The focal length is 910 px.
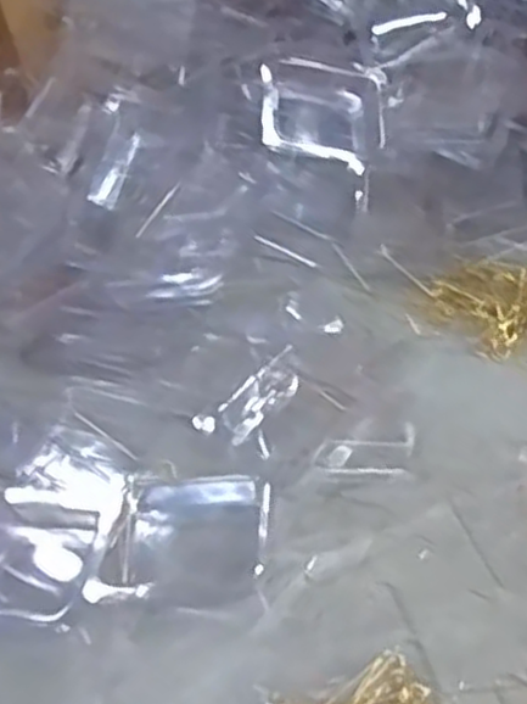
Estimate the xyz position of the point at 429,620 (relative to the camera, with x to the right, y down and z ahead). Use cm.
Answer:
(7.8, 12.4, 43.5)

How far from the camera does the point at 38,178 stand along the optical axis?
1.953 feet

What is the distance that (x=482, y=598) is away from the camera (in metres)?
0.439

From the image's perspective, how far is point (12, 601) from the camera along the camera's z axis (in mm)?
462

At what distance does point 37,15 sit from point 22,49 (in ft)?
0.092

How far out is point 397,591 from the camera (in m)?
0.447

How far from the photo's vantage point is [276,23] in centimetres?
70.4

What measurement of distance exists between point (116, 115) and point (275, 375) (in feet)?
0.751

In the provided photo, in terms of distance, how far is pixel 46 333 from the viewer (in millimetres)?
574

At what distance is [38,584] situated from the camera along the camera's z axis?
1.535 feet

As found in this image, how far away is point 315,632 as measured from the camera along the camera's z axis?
17.42 inches

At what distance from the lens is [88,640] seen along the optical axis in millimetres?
457

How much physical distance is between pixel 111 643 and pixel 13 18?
413mm

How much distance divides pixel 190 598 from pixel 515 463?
0.182 meters

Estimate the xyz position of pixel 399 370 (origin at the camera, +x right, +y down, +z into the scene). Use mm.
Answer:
(82, 10, 546)

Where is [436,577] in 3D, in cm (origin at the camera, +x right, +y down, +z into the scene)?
(8.5, 10.8, 45.0)

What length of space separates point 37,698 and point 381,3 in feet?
1.695

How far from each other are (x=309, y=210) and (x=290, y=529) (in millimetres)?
228
